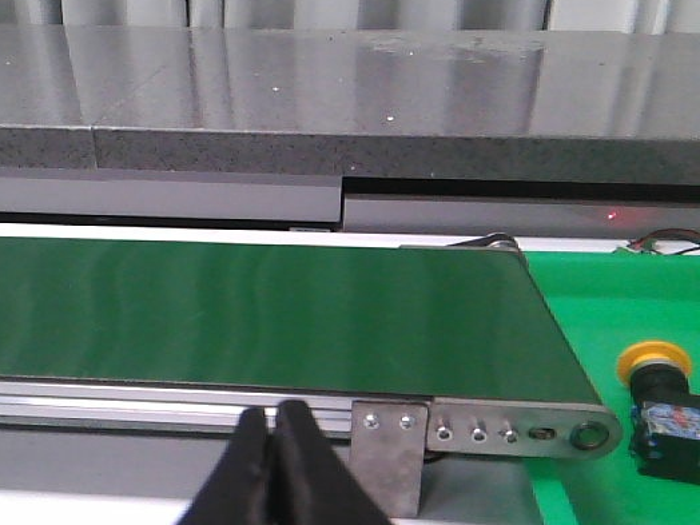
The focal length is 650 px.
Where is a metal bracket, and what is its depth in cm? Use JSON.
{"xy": [389, 429], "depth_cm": 29.1}
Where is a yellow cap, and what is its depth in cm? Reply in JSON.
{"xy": [648, 350], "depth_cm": 37.1}
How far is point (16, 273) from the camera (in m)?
0.392
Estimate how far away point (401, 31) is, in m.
0.971
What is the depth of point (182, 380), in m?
0.303
